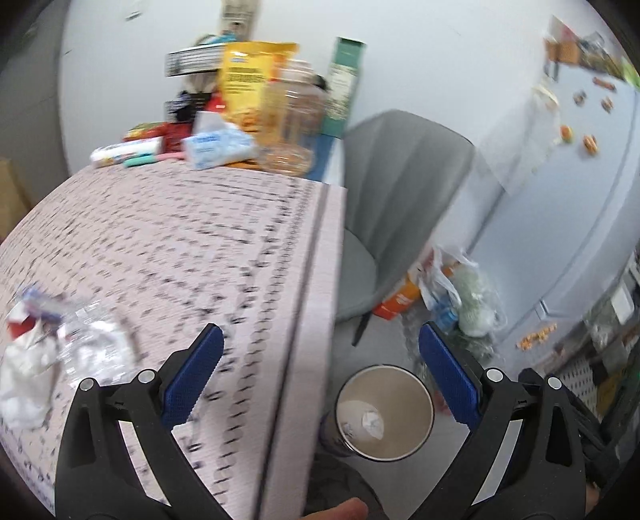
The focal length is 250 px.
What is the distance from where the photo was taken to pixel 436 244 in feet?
3.55

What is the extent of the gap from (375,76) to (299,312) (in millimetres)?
826

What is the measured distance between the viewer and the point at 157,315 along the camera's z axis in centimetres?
19.8

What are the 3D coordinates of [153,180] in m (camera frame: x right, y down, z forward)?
(-0.319, -0.146, 0.376)

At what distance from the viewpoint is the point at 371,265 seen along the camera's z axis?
767mm

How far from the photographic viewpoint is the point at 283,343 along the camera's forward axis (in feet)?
0.69

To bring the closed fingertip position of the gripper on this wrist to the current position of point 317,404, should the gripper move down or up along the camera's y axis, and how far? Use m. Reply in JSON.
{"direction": "down", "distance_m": 0.086}

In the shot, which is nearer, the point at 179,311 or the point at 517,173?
the point at 179,311

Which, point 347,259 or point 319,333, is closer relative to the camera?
point 319,333

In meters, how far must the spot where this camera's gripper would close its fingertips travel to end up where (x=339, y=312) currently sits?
0.50

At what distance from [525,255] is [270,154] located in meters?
0.91

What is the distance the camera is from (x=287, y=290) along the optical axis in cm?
25.7

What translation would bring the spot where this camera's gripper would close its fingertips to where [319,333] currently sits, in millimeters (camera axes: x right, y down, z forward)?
(0, 38, 96)

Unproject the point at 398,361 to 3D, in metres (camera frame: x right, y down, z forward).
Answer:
(0.356, 0.473, 0.999)

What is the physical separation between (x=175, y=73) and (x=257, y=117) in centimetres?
45.1

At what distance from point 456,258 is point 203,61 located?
1198mm

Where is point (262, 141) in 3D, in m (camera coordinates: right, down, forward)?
(-0.114, -0.229, 0.441)

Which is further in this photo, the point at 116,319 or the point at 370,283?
the point at 370,283

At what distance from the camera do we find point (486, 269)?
0.91 metres

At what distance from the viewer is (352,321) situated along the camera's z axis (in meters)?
1.12

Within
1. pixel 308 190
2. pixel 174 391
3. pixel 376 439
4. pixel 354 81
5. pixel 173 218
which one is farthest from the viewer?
pixel 354 81

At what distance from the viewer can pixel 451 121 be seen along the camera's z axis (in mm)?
717

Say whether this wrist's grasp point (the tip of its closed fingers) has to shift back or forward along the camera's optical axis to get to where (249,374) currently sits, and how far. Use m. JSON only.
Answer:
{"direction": "forward", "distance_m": 0.051}

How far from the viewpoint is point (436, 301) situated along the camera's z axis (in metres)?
0.93

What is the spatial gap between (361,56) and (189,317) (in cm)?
81.4

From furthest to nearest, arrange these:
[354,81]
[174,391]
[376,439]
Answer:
[354,81], [376,439], [174,391]

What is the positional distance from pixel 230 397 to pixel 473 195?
3.623 ft
